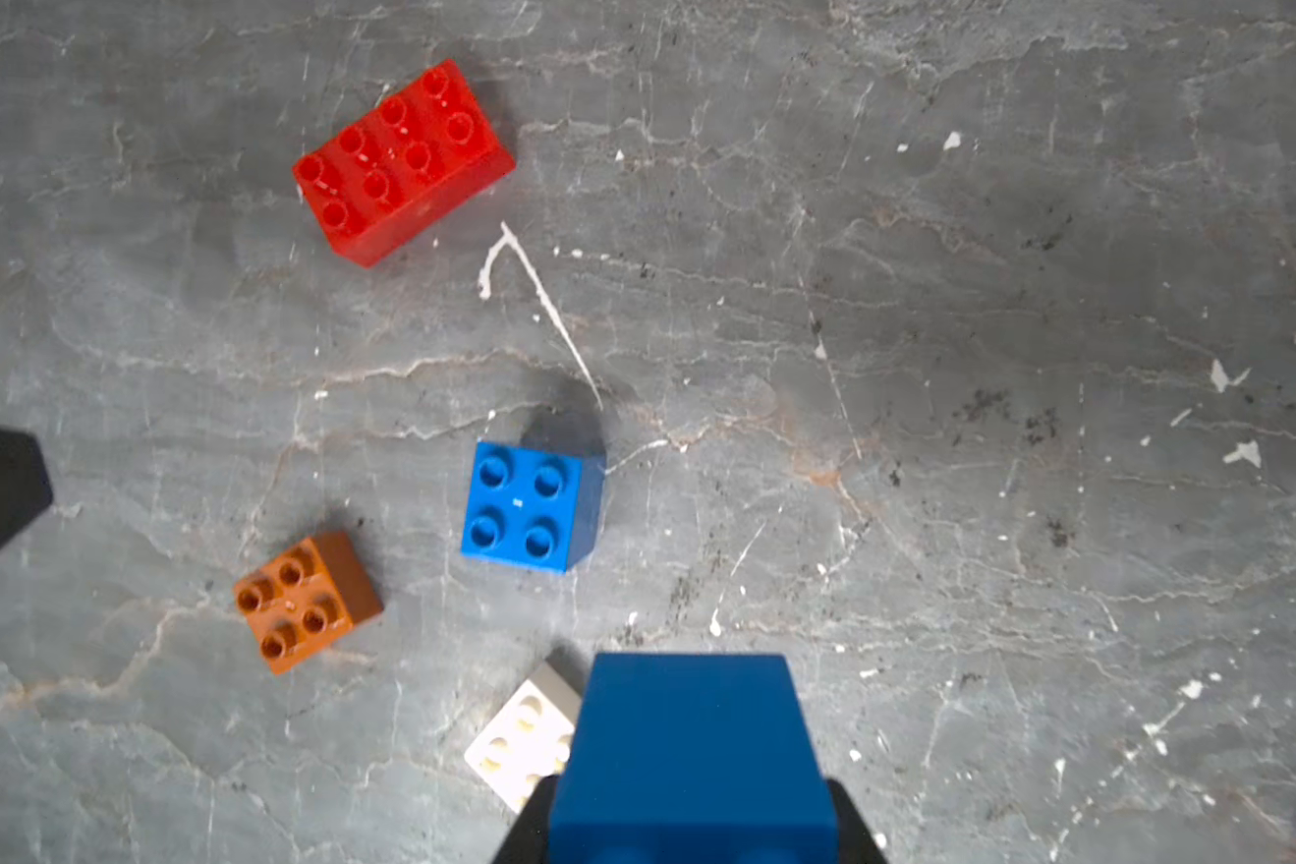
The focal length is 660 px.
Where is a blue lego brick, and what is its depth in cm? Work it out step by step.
Pixel: (695, 813)
Edges: (549, 836), (836, 836)
Apparent size = 836 - 549 = 287 px
Physical size ~ 3.1 cm
Depth = focal length * physical size / apparent size = 660 * 3.1 / 287 = 7.1 cm
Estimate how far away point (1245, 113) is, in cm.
21.3
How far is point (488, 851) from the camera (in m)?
0.23
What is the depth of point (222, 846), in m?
0.23
